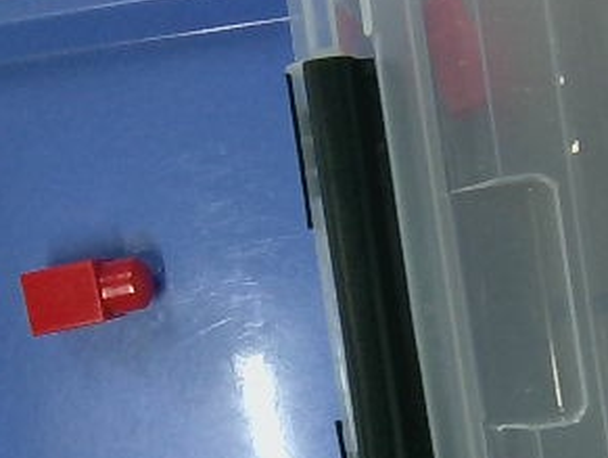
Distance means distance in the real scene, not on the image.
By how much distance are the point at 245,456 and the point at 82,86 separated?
20.7 cm

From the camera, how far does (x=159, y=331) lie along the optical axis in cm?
51.2

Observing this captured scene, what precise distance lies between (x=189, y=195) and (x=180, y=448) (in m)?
0.131

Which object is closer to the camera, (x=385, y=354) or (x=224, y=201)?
(x=385, y=354)

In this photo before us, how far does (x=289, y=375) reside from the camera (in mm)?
501

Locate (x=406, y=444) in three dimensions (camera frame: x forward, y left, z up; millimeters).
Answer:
(322, -34, -73)

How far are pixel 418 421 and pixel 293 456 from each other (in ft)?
0.622

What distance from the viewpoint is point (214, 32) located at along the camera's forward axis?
0.507 metres

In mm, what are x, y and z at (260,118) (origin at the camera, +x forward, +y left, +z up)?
(505, 22, 56)

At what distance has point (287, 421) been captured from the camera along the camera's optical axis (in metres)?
0.501

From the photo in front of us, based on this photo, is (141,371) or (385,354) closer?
(385,354)

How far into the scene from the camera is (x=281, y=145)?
503mm

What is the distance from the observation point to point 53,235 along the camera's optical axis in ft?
1.710

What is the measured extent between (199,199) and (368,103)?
19.9 centimetres

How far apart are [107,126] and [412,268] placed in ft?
0.793

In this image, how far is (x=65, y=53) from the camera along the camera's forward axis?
0.519 metres

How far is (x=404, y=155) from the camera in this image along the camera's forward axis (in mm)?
330

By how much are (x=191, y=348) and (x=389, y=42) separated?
0.766 ft

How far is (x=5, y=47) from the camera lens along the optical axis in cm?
51.3

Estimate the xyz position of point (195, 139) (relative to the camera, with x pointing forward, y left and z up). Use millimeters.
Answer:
(510, 54, 45)
